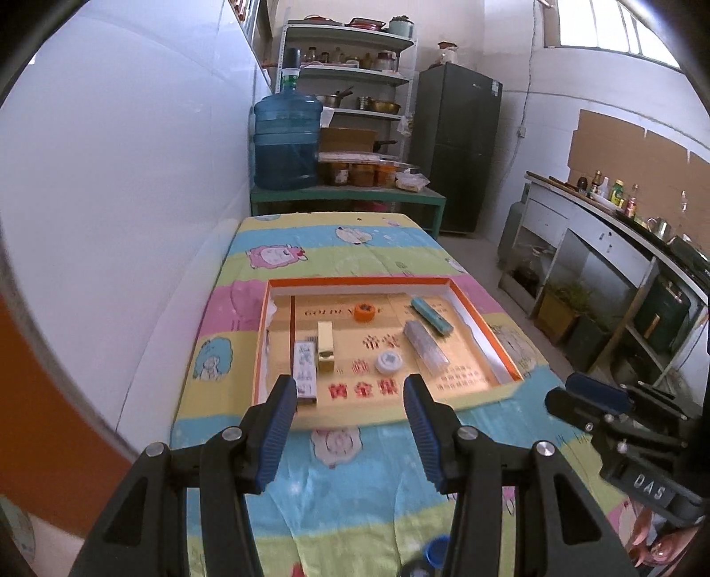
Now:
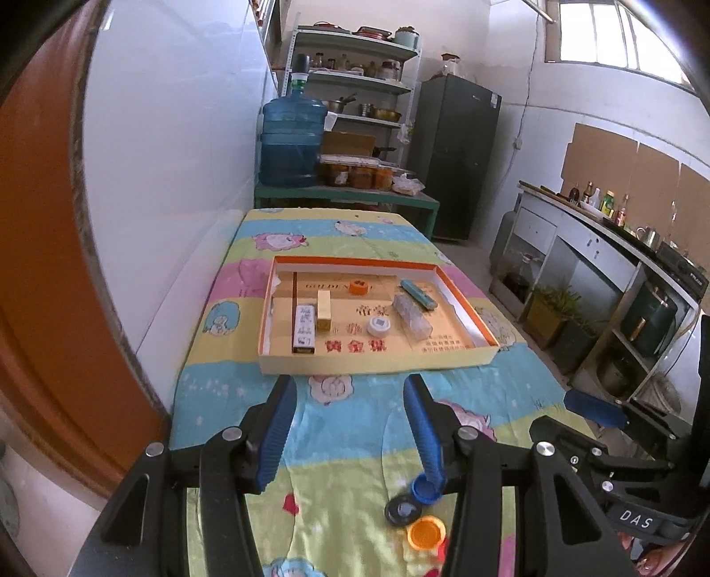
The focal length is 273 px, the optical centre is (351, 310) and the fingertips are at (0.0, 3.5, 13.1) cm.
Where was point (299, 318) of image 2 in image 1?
[298, 359]
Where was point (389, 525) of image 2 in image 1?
out of view
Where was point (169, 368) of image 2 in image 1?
[159, 428]
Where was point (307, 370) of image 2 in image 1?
[309, 423]
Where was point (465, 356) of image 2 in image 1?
[486, 394]
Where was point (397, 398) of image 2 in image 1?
[411, 451]
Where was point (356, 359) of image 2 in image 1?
[364, 406]
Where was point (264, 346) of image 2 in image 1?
[260, 394]
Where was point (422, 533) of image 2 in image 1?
out of view
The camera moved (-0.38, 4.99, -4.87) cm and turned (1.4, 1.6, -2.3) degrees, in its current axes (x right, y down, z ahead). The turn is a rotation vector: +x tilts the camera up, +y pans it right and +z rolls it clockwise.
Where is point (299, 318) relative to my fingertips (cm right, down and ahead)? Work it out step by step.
In image 1: (298, 359)
Lens distortion: small
With the camera's turn undone = (298, 359) rotated by (-1.4, -1.6, 2.3) degrees = (288, 364)
Parallax in y = 364 − 318 = 46 px
Pixels from centre = 364 − 310 = 54 px
Depth = (focal length × move down − pixels from centre × move ahead) / parallax = (273 × 4.99 − 54 × (-4.87)) / 46 = (1362.27 − (-262.98)) / 46 = 1625.25 / 46 = 35.3 cm
Right of the camera = (x − centre x) × depth / focal length = (299 − 351) × 35.3 / 273 = -6.7 cm
Down from the camera = (y − centre y) × depth / focal length = (318 − 310) × 35.3 / 273 = 1.0 cm
From the fingertips = (right, down, depth) − fingertips = (-6.7, 1.0, 35.3) − (0.0, 3.5, 13.1) = (-6.7, -2.5, 22.2) cm
Between the fingers? no
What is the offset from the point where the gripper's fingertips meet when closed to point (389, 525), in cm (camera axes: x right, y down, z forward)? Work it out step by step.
In image 1: out of view, so can't triangulate
Depth by eye ≈ 17.0 cm
Right of the camera ≈ 3.1 cm
Down from the camera ≈ 17.6 cm
From the fingertips = (right, down, depth) − fingertips = (3.1, 17.6, 17.0) − (0.0, 3.5, 13.1) = (3.1, 14.1, 3.9) cm
Between the fingers? no
